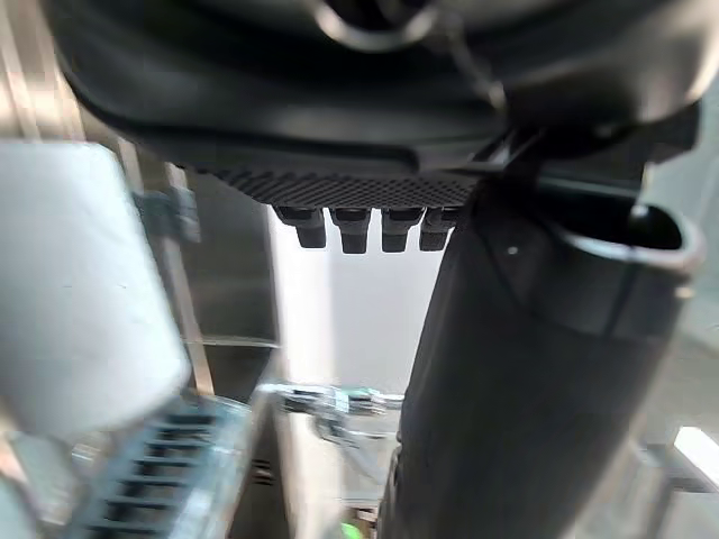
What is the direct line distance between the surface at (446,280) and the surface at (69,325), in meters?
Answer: Around 0.166 meters
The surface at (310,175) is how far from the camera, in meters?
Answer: Around 0.064 meters
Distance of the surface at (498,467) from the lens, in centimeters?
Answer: Around 5.7 centimeters
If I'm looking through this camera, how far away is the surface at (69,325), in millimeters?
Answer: Around 142 millimeters
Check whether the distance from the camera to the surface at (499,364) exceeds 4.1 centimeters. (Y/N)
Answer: Y
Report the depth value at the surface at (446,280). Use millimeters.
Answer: Around 61 millimeters
